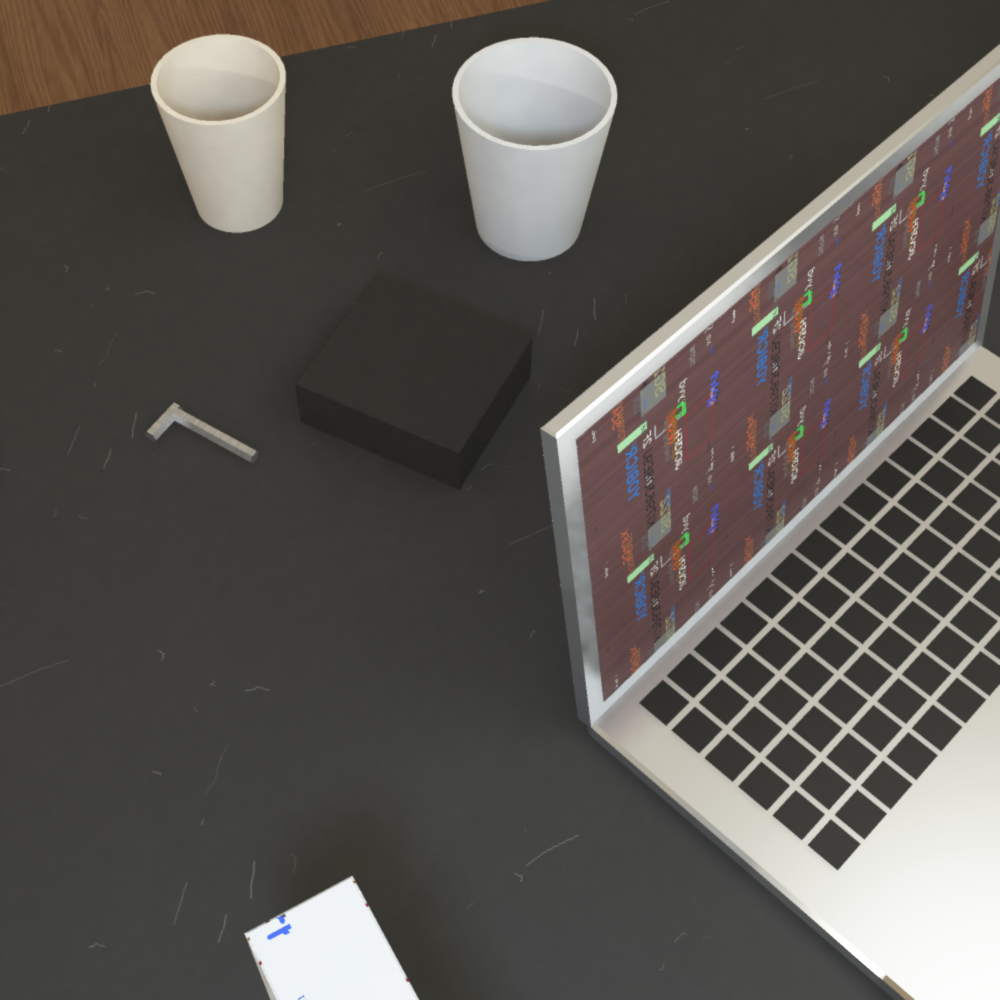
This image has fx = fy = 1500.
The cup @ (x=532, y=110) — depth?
32.7 in.

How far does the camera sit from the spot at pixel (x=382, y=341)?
30.0 in.

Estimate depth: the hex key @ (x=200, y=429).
30.0 in.

